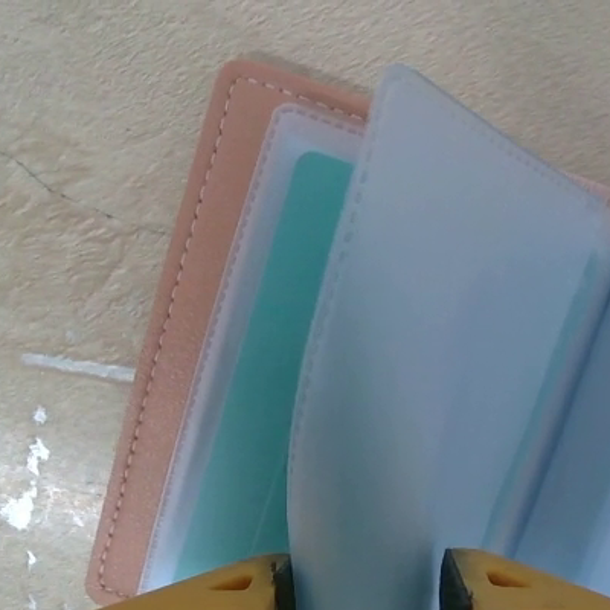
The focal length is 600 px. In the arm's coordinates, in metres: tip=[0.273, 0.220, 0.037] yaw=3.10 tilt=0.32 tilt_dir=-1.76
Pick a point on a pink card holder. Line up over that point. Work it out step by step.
Pink card holder: pixel (180, 353)
Going straight down, the gripper lands at: (371, 579)
Error right in the image ~ -0.034 m
Error up in the image ~ 0.033 m
Image right, in the arm's axes = (cos(yaw), sin(yaw)) = (cos(3.10), sin(3.10)) = (-0.999, 0.042)
Image up, in the arm's axes = (-sin(yaw), cos(yaw)) = (-0.042, -0.999)
Move = error right * image right + error up * image up = -0.034 * (-0.999, 0.042) + 0.033 * (-0.042, -0.999) = (0.033, -0.034) m
Goal = tip + move = (0.273, 0.220) + (0.033, -0.034) = (0.306, 0.186) m
Distance to move = sqrt(0.033**2 + (-0.034)**2) = 0.047 m
Already lined up (within 0.02 m)? 0.047 >= 0.02, so no
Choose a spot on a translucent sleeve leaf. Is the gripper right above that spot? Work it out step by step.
Translucent sleeve leaf: pixel (447, 353)
Going straight down, the gripper lands at: (371, 579)
Error right in the image ~ 0.013 m
Error up in the image ~ 0.036 m
Image right, in the arm's axes = (cos(yaw), sin(yaw)) = (cos(3.10), sin(3.10)) = (-0.999, 0.042)
Image up, in the arm's axes = (-sin(yaw), cos(yaw)) = (-0.042, -0.999)
Move = error right * image right + error up * image up = 0.013 * (-0.999, 0.042) + 0.036 * (-0.042, -0.999) = (-0.014, -0.035) m
Goal = tip + move = (0.273, 0.220) + (-0.014, -0.035) = (0.259, 0.185) m
Distance to move = sqrt((-0.014)**2 + (-0.035)**2) = 0.038 m
Lined up (within 0.02 m)? 0.038 >= 0.02, so no
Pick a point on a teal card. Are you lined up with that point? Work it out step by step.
Teal card: pixel (264, 412)
Going straight down, the gripper lands at: (371, 579)
Error right in the image ~ -0.019 m
Error up in the image ~ 0.022 m
Image right, in the arm's axes = (cos(yaw), sin(yaw)) = (cos(3.10), sin(3.10)) = (-0.999, 0.042)
Image up, in the arm's axes = (-sin(yaw), cos(yaw)) = (-0.042, -0.999)
Move = error right * image right + error up * image up = -0.019 * (-0.999, 0.042) + 0.022 * (-0.042, -0.999) = (0.018, -0.023) m
Goal = tip + move = (0.273, 0.220) + (0.018, -0.023) = (0.291, 0.197) m
Distance to move = sqrt(0.018**2 + (-0.023)**2) = 0.029 m
Lined up (within 0.02 m)? 0.029 >= 0.02, so no
